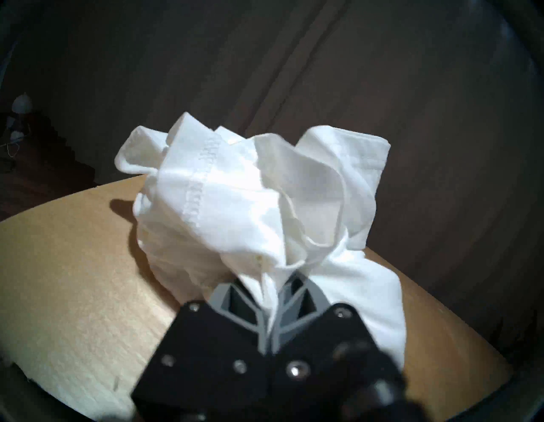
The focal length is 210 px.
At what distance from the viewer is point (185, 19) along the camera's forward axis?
76.9 centimetres

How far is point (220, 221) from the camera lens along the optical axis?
9.9 cm

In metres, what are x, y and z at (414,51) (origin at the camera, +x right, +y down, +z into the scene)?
(0.560, -0.609, 0.643)

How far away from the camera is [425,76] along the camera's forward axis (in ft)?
2.213

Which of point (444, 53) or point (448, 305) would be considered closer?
point (444, 53)

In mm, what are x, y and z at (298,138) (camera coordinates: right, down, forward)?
(125, -299, 846)

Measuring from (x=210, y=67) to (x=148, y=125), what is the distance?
40.4cm

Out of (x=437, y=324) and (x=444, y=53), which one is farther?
(x=444, y=53)

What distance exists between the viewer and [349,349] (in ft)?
0.188

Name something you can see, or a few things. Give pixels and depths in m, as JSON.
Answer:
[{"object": "white garment", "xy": [235, 200], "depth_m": 0.103}]

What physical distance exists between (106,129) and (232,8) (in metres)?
0.906

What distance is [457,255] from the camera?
79.9 centimetres

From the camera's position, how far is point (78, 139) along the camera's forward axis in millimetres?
1119

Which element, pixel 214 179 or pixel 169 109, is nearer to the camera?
pixel 214 179

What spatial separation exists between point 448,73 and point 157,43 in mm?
1290

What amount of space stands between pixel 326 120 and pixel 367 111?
15.9 centimetres

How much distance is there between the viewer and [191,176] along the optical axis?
0.104 meters

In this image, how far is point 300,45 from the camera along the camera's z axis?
0.711m
